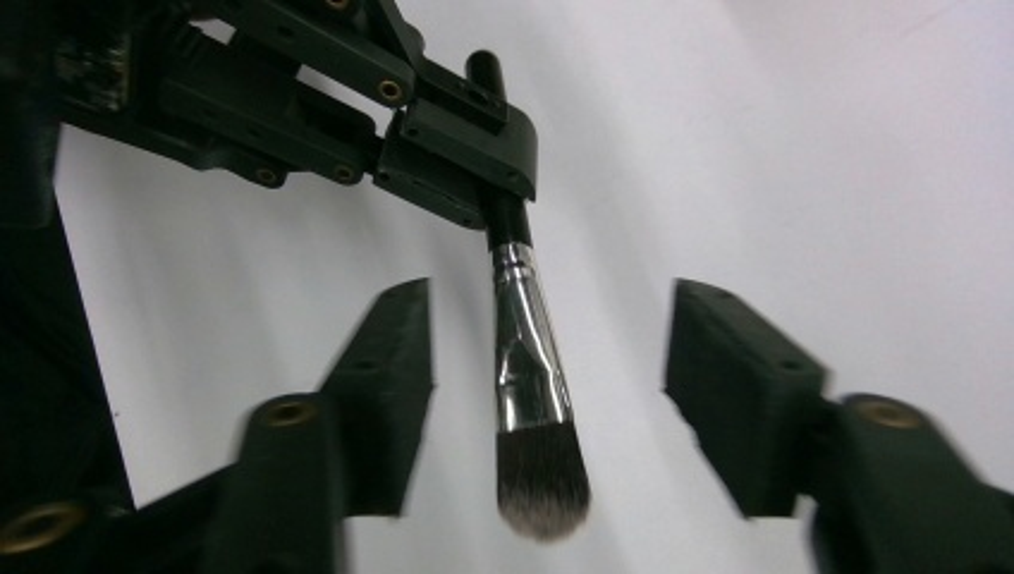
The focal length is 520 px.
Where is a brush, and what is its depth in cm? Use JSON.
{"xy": [544, 493], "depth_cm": 11.1}
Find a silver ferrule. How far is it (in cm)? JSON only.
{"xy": [534, 400], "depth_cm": 11.9}
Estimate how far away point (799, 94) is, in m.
0.23
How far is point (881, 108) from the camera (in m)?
0.23
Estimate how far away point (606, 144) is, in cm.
22.3
